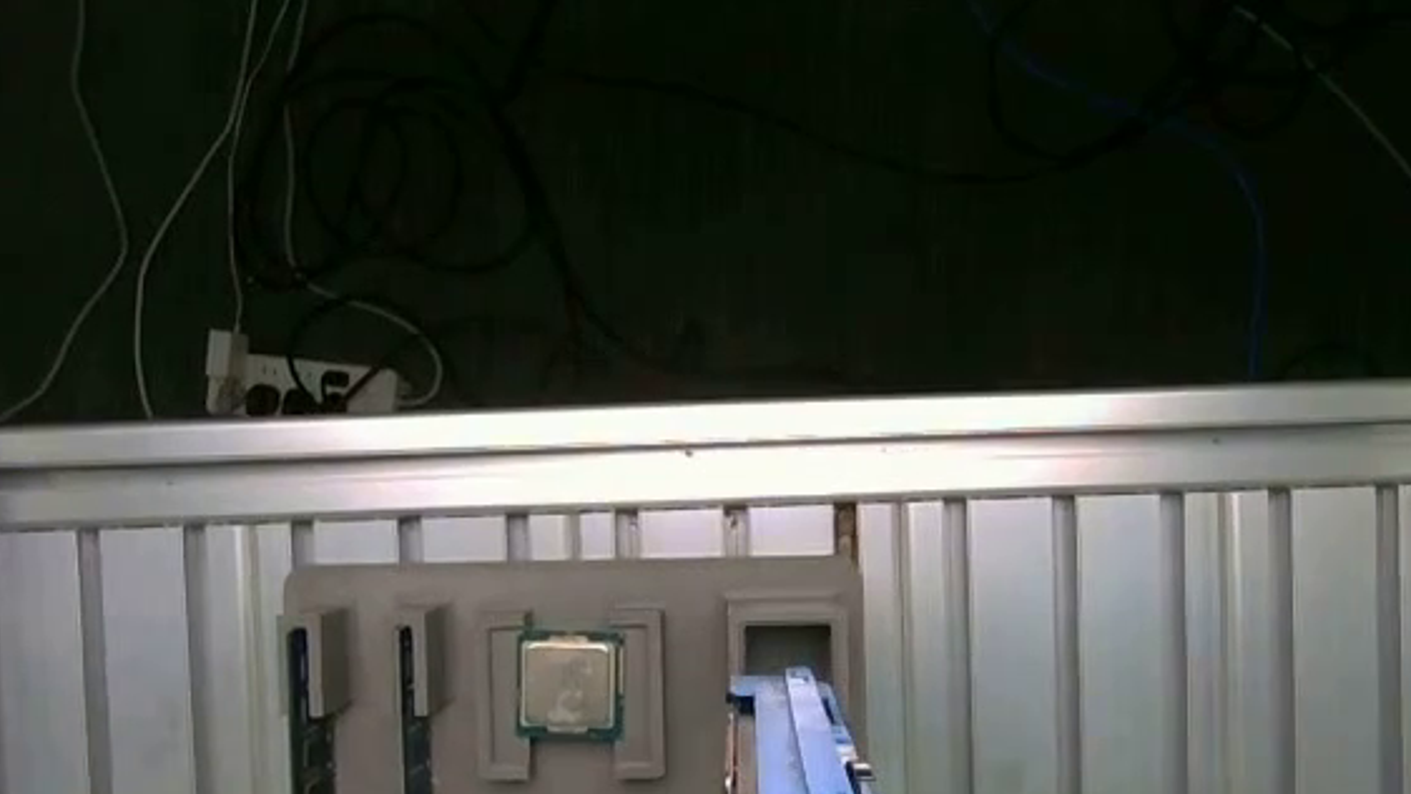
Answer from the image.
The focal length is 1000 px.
The processor chip — how wide is it in reality? It's about 3.4 centimetres across.
What's the camera depth reading for the processor chip? That's 34.4 centimetres.
